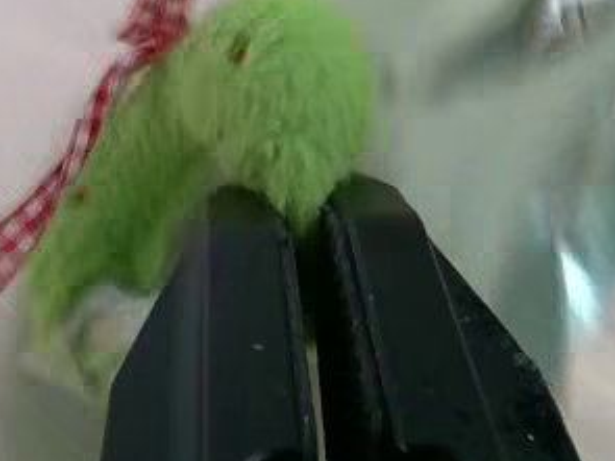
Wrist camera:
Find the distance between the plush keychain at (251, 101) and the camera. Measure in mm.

approximately 91 mm

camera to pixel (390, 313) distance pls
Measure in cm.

approximately 7 cm

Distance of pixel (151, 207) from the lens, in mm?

approximately 127 mm

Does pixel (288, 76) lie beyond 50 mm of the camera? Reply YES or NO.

YES

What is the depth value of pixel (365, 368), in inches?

approximately 3 in

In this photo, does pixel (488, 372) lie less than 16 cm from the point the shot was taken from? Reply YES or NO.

YES

